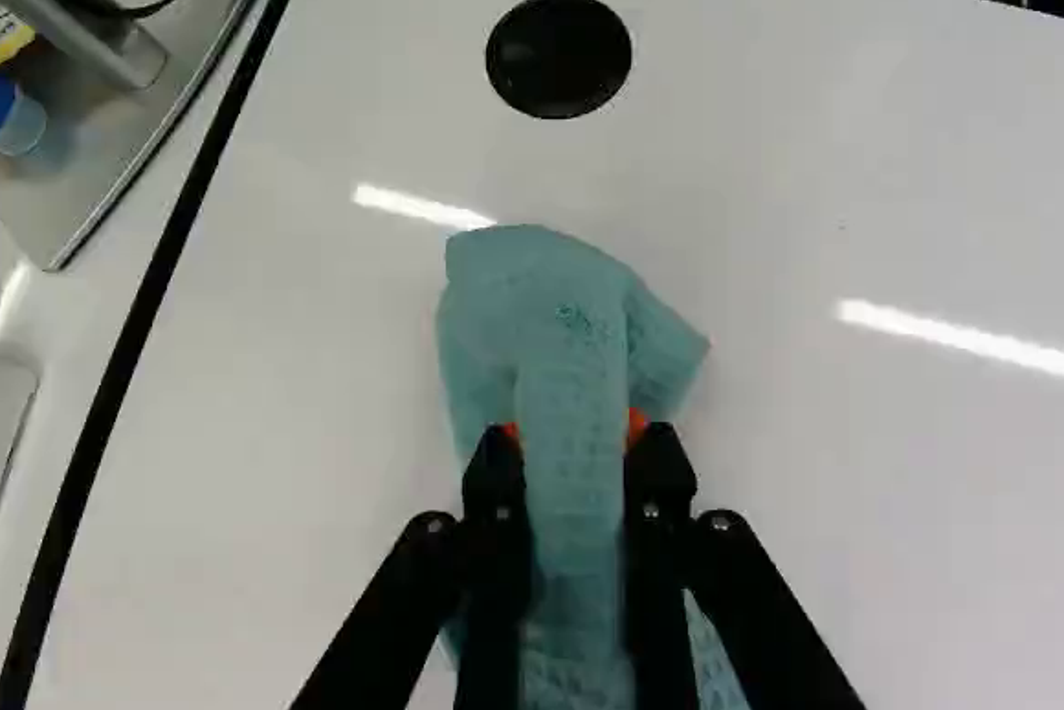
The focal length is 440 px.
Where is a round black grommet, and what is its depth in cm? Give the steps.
Position in the image: (556, 57)
Endpoints: (485, 56), (631, 56)
Size in pixels = 631 - 485 = 146 px
Actual size: about 9.0 cm
Depth = focal length * actual size / size in pixels = 440 * 9.0 / 146 = 27.1 cm
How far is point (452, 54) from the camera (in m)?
0.27
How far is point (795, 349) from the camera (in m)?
0.23
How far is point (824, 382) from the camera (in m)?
0.22
